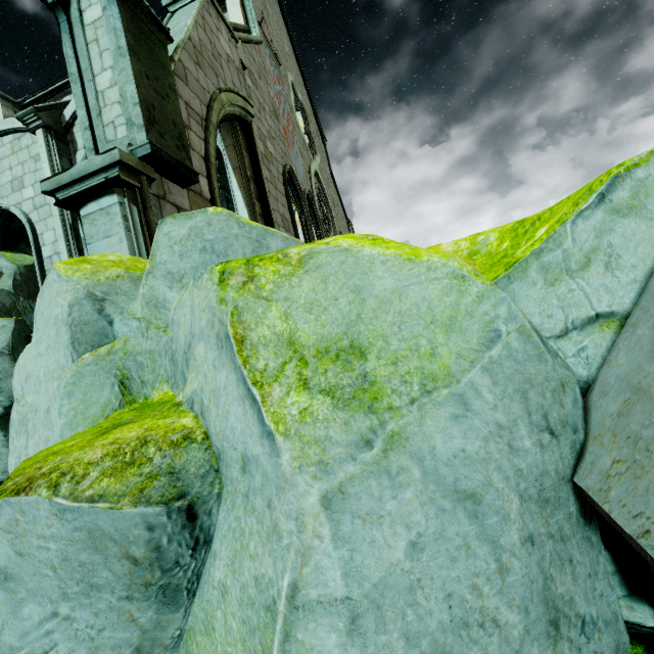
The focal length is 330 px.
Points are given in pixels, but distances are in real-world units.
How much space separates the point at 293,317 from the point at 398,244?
2.38ft

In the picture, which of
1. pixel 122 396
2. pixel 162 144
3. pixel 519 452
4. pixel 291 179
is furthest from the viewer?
pixel 291 179

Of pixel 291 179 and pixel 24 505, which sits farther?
pixel 291 179

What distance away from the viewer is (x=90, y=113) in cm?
420

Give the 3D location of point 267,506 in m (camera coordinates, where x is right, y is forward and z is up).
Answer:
(-0.21, 1.16, -0.64)

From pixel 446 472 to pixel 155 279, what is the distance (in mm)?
3025

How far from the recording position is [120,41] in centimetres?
398

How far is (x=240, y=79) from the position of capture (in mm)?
8539

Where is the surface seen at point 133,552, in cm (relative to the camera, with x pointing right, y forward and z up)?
(-76, 129, -89)

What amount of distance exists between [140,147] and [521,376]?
4678mm

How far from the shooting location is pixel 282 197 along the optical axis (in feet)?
33.5

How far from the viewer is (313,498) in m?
1.03

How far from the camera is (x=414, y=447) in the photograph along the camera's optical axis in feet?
3.62

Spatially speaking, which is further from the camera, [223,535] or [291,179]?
[291,179]

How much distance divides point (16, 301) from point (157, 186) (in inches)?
411

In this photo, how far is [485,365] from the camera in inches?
46.8

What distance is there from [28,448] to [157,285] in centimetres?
209

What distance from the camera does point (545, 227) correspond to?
2.00m

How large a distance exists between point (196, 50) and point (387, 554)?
8620 mm

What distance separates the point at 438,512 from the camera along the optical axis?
42.3 inches

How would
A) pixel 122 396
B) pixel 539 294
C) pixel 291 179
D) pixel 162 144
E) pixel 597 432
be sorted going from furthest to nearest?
pixel 291 179
pixel 162 144
pixel 122 396
pixel 539 294
pixel 597 432

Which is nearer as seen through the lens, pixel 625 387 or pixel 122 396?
pixel 625 387

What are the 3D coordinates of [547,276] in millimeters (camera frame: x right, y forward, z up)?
(1067, 1584, 245)
